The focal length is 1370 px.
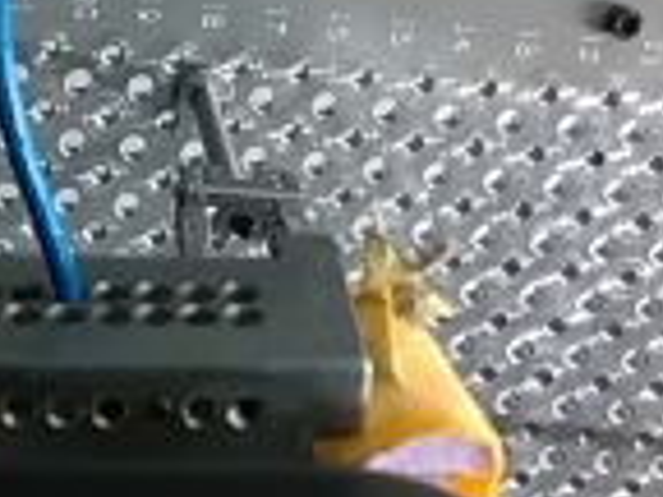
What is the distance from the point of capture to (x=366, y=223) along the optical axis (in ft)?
1.535

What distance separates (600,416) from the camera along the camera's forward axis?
20.03 inches

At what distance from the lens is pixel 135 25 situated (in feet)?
1.406

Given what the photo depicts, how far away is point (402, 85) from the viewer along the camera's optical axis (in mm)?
452

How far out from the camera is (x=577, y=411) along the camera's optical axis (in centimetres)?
50.7

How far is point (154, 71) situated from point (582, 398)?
192 mm

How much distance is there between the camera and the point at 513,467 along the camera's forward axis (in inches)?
20.18

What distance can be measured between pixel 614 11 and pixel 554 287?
9.5cm

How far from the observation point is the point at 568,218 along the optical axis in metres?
0.478

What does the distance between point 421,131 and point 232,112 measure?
6.2 centimetres

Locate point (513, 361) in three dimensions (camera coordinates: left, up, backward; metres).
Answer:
(-0.062, -0.039, -0.495)

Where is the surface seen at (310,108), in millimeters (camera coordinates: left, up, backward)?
(7, 45, -449)

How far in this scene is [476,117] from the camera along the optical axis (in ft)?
1.510

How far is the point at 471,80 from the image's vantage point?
1.494 ft

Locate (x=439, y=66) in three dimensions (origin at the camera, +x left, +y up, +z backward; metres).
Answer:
(-0.034, 0.058, -0.452)
